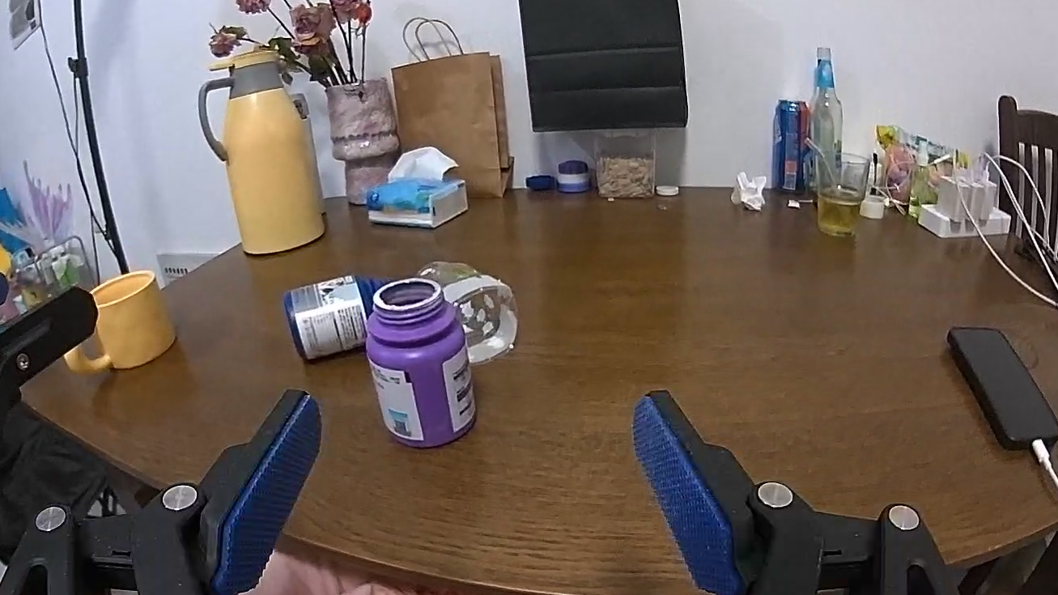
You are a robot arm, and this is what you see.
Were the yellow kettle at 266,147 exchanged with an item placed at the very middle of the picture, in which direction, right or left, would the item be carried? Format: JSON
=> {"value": "left"}
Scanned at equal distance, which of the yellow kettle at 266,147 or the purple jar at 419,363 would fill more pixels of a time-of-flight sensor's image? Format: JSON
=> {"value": "the yellow kettle"}
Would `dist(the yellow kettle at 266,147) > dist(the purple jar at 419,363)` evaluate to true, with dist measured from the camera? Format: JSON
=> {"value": "yes"}
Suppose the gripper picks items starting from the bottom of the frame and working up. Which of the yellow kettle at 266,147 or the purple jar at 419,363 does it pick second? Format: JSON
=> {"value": "the yellow kettle"}
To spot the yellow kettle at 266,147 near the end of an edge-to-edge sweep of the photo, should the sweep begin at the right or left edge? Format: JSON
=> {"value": "right"}
